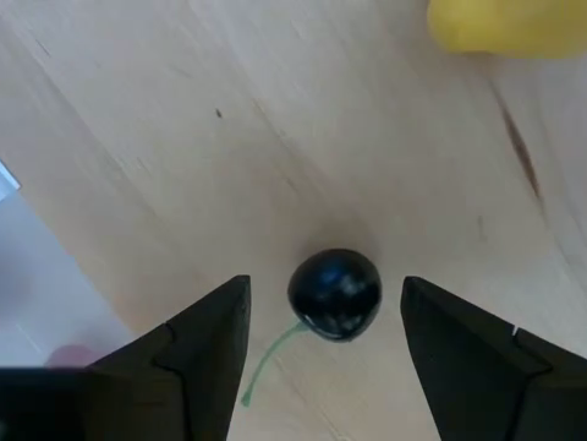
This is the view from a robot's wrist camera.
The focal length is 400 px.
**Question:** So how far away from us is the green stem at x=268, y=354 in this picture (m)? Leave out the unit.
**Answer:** 0.134

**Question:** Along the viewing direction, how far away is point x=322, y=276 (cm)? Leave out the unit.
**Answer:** 10.7

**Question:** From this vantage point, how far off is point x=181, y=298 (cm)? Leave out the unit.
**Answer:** 13.4

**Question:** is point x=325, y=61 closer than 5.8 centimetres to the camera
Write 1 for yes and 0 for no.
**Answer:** 0

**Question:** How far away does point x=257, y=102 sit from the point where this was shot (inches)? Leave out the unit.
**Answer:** 4.3

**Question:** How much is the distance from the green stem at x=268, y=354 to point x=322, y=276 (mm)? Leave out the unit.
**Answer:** 44

